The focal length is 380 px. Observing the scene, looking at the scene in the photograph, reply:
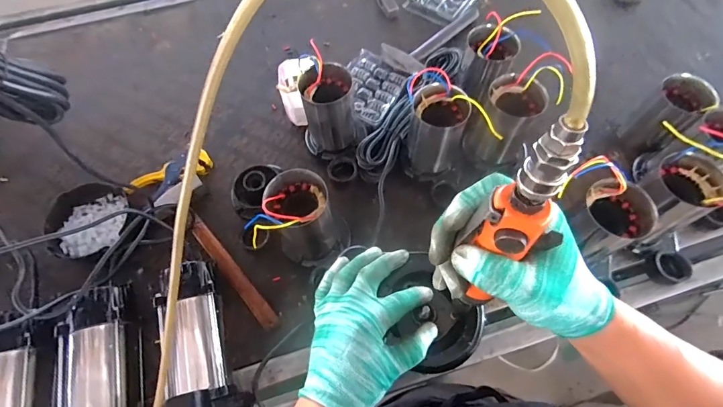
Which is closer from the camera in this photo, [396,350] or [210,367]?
[396,350]

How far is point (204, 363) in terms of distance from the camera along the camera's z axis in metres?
0.535

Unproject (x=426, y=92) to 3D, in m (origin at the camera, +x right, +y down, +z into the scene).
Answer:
(0.107, -0.184, 0.621)

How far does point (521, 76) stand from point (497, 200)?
0.464 metres

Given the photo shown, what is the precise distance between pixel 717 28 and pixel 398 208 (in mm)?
874

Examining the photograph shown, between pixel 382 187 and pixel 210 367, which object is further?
pixel 382 187

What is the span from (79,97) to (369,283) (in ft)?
2.714

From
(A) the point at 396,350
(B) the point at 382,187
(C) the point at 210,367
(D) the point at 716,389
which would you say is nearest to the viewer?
(D) the point at 716,389

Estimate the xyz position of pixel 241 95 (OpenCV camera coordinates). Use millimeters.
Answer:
(-260, -234, 815)

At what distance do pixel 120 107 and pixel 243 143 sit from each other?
0.956ft

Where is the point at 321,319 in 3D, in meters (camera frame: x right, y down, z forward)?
(-0.042, 0.121, 0.394)

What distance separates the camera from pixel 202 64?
33.41 inches

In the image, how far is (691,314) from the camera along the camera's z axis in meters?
1.351

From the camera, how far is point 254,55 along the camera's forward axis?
2.864 ft

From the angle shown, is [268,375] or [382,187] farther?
[382,187]

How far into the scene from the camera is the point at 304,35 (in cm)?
89.8

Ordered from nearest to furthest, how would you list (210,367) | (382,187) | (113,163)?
(210,367) → (382,187) → (113,163)

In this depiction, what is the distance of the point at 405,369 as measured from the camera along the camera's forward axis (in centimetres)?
36.1

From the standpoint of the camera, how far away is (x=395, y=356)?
0.358 meters

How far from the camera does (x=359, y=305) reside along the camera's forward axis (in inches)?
14.63

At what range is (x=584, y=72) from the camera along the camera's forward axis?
0.161 m

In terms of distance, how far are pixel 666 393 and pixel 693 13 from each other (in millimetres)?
1048

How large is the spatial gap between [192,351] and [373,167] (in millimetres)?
418
